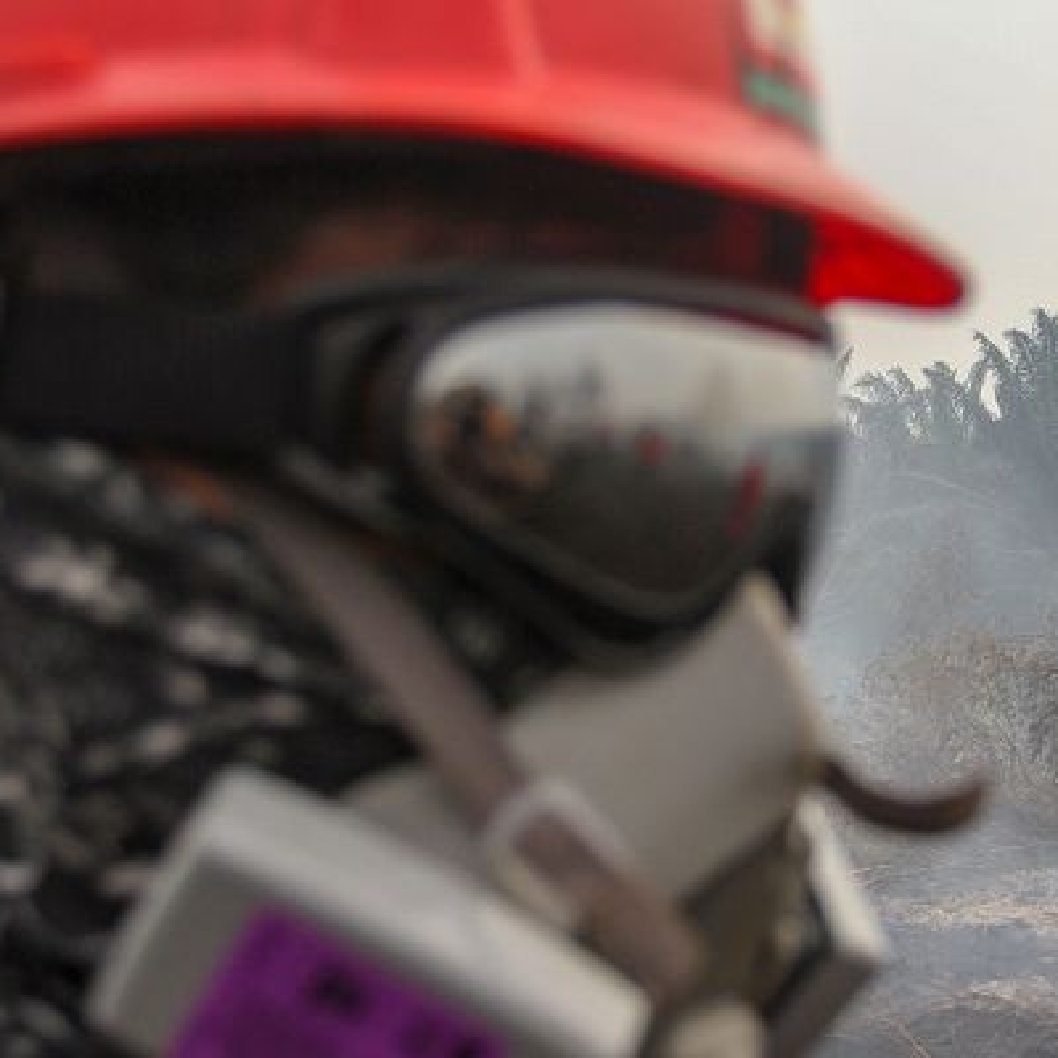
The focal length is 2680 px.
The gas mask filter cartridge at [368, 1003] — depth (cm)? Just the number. 51.4
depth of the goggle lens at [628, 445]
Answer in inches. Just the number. 21.4
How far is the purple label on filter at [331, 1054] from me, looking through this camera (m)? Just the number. 0.515
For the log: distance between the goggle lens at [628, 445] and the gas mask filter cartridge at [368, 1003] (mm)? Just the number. 123
